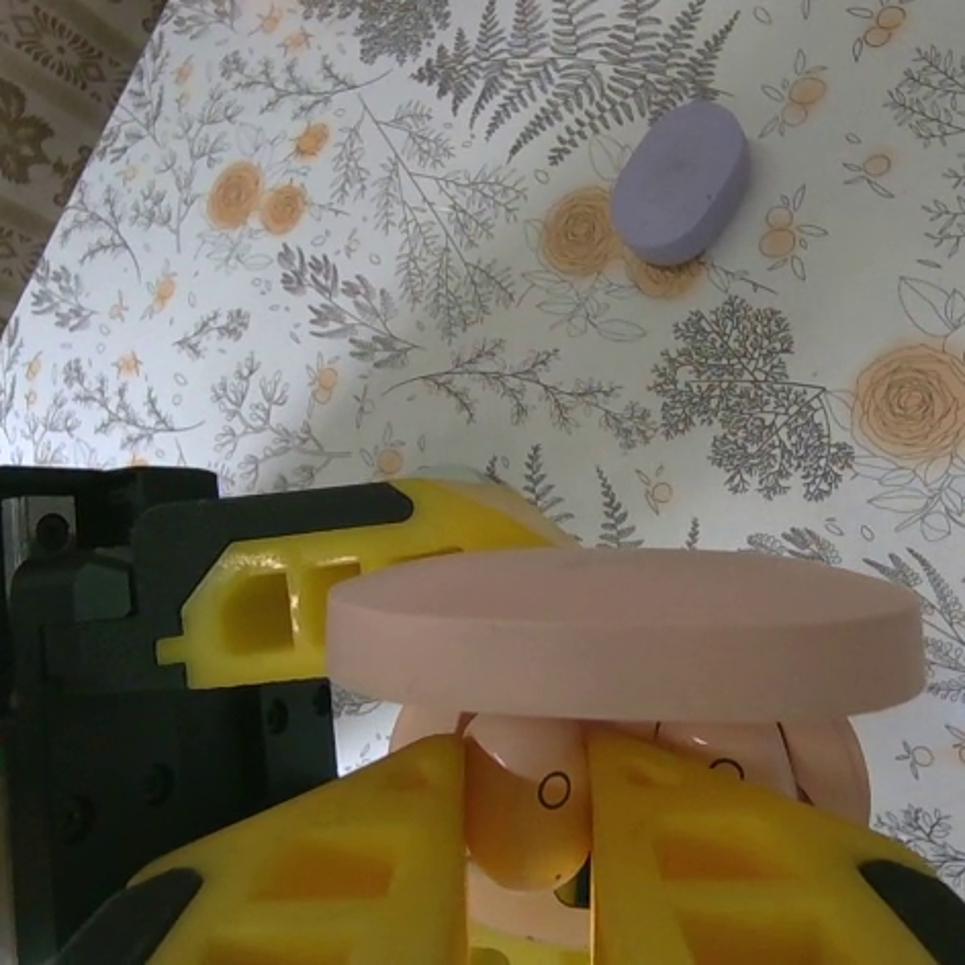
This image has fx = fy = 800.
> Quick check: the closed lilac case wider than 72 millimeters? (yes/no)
No
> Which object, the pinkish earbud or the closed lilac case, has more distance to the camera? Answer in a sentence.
My answer is the closed lilac case.
